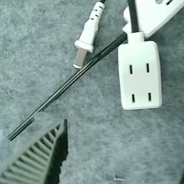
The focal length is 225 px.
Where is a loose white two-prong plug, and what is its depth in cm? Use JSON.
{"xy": [85, 40], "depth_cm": 17.5}
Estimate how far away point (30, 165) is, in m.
0.092
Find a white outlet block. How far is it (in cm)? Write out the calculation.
Pixel: (139, 75)
Endpoints: (136, 33), (142, 108)
Apparent span = √((142 - 136)² + (108 - 33)²) = 75 px
Actual span ≈ 5.5 cm
Depth = focal length × actual span / apparent span = 225 × 5.5 / 75 = 16.5 cm
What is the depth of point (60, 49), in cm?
19.1
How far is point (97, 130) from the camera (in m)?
0.191
